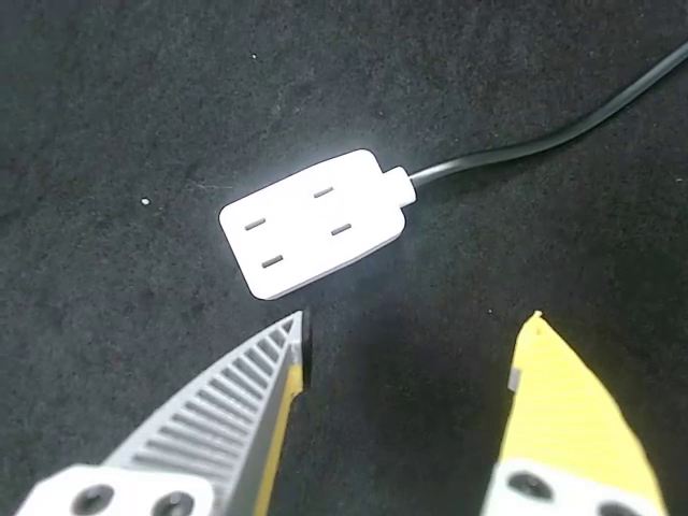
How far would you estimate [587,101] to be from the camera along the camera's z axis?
0.528 ft

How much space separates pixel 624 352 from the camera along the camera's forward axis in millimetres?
154

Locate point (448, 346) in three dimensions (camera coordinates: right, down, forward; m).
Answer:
(0.037, 0.030, 0.155)

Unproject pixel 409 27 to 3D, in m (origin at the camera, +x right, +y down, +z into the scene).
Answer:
(0.025, -0.074, 0.163)

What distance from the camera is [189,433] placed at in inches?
3.36

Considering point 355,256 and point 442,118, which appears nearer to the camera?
point 355,256

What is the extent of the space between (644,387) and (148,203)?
0.168m

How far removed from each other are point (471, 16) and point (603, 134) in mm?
58

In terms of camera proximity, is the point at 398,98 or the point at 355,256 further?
the point at 398,98

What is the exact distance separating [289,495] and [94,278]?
3.62 inches

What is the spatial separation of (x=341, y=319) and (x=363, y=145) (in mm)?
57

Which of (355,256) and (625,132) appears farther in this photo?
(625,132)

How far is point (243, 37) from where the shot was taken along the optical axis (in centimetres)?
16.3

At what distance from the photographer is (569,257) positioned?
15.7cm

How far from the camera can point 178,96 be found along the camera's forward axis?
0.532 ft

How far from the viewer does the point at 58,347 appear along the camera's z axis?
0.156 m

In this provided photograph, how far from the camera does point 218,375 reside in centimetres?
10.0

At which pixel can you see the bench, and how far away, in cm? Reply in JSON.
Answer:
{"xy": [130, 87], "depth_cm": 16.3}
